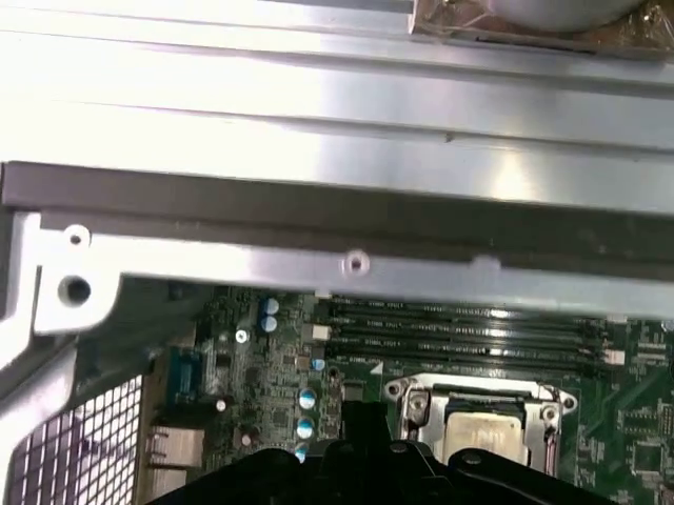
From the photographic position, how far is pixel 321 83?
0.821 feet

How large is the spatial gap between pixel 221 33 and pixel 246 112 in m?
0.051

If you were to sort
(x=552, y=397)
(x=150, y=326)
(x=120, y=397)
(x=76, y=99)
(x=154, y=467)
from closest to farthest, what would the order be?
(x=150, y=326)
(x=120, y=397)
(x=154, y=467)
(x=552, y=397)
(x=76, y=99)

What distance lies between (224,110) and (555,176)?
203mm

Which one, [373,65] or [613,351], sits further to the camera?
[373,65]

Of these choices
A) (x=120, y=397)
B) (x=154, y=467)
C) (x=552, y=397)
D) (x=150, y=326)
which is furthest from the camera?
(x=552, y=397)

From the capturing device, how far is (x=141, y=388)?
182 millimetres

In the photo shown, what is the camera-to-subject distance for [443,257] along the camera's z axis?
0.074 metres

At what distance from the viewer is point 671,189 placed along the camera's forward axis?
251 mm

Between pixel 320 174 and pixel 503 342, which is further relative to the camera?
pixel 320 174

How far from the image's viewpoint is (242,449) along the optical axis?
0.712 ft

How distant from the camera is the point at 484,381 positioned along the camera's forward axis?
0.720 ft

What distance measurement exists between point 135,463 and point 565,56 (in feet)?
1.049

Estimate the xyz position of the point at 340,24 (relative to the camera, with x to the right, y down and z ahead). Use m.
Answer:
(0.004, -0.141, 0.252)

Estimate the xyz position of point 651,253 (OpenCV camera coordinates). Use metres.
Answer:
(0.057, -0.001, 0.074)

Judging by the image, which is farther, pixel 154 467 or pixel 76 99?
pixel 76 99

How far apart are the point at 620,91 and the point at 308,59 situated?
191 mm

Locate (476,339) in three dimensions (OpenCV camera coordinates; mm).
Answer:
(75, 43, 220)

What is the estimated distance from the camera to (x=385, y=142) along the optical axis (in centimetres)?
25.1

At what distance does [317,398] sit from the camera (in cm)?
21.9

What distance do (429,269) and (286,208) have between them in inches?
1.08

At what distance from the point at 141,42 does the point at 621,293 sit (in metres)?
0.276

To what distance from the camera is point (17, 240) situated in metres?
0.075
